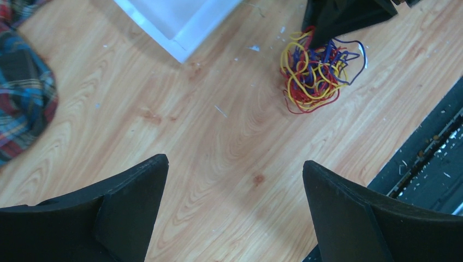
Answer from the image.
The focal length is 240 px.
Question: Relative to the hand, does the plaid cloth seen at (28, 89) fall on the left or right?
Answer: left

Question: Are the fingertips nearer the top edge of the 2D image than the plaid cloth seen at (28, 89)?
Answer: no

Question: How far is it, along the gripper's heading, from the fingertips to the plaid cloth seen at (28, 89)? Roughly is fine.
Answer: 16 centimetres

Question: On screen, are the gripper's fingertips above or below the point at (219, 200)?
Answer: above

